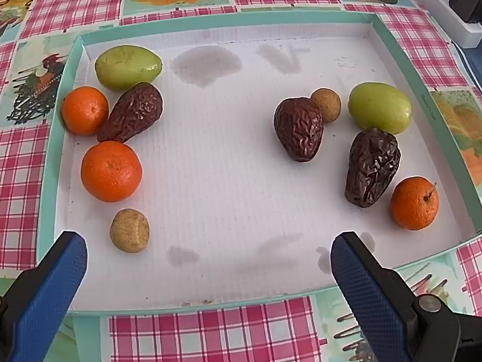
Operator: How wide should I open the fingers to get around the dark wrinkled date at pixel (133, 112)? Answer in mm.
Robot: 29 mm
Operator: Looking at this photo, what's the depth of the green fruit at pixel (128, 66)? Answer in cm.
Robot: 23.6 cm
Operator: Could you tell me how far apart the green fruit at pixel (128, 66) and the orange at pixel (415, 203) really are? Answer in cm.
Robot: 22.1 cm
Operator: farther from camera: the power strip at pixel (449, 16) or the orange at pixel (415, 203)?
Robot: The power strip
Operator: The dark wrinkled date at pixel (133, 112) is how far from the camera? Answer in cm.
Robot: 21.9 cm
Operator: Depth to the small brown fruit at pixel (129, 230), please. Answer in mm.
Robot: 181 mm
